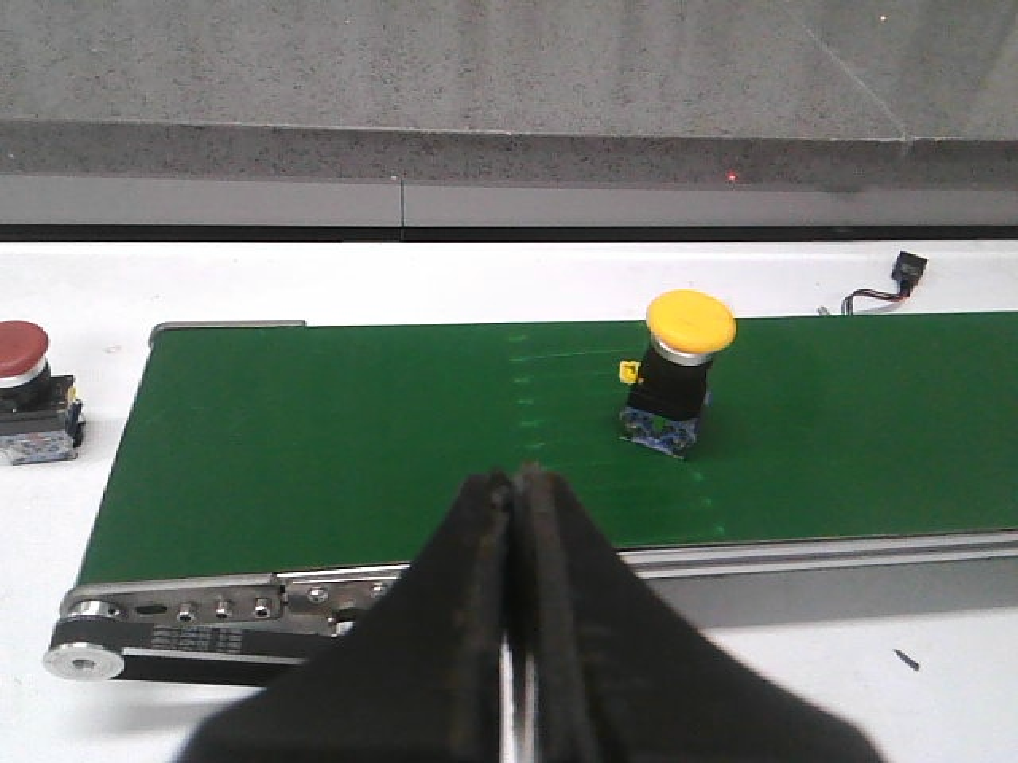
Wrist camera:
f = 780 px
Query: Would a gripper starting at the left edge of the image have less or more risk of hitting the yellow button at (687, 318) than one at the right edge?
Result: Less
Query: Hauling the yellow button at (687, 318) over to the red button at (23, 340), which side of the yellow button at (687, 318) is the leading side, right or left?
Result: Left
Query: Which side should I shove the red button at (23, 340) from, right or left, so it slides out of the frame across the more distant side edge?
Result: Left
